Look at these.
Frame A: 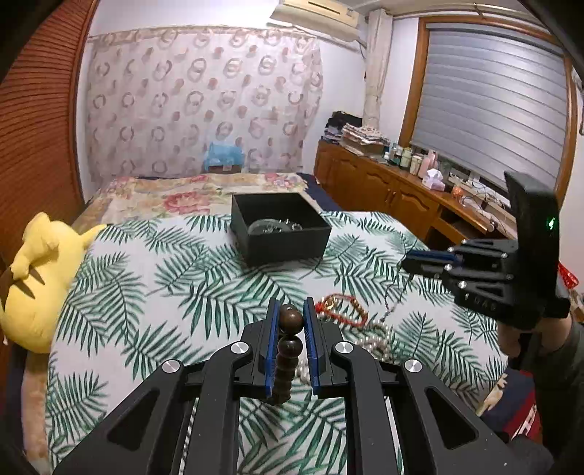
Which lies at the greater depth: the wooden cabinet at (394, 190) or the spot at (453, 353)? the wooden cabinet at (394, 190)
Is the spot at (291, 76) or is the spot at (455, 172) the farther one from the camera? the spot at (291, 76)
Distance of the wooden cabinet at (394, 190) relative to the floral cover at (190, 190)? 135 cm
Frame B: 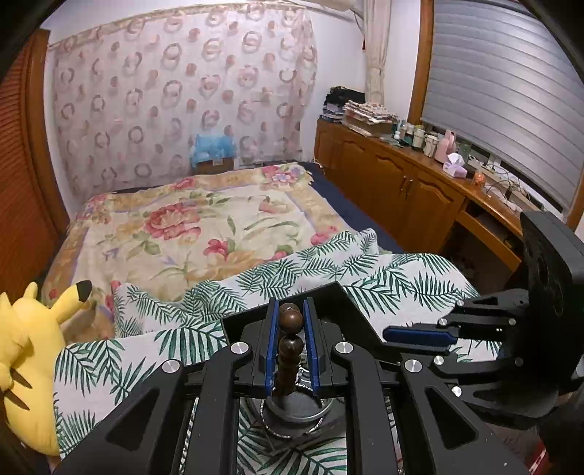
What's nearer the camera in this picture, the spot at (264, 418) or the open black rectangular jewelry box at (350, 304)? the spot at (264, 418)
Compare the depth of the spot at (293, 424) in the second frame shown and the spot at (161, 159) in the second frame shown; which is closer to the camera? the spot at (293, 424) in the second frame shown
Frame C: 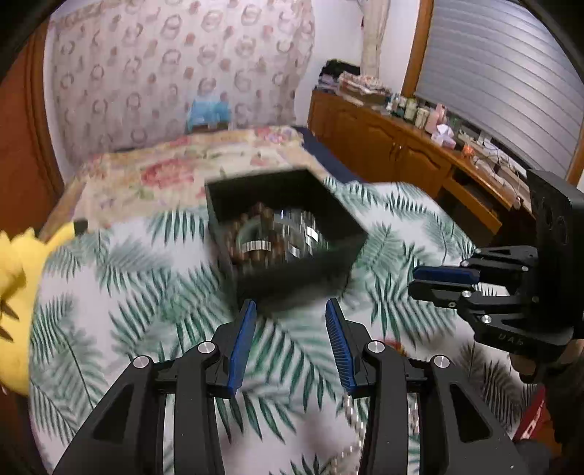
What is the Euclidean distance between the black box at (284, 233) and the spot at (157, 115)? 192 cm
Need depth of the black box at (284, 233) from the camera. 23 cm
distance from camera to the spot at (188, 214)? 27 cm
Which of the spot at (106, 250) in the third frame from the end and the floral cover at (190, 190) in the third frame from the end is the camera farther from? the floral cover at (190, 190) in the third frame from the end
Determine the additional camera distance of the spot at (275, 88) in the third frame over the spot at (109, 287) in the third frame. 145 cm
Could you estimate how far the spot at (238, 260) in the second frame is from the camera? 72 cm
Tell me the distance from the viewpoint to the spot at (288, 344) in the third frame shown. 18 cm
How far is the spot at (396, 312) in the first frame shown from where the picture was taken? 29 cm
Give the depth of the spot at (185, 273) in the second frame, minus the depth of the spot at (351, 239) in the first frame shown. 21 cm
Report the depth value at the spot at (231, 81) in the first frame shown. 156 cm
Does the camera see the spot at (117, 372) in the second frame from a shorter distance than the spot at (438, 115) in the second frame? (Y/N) Y
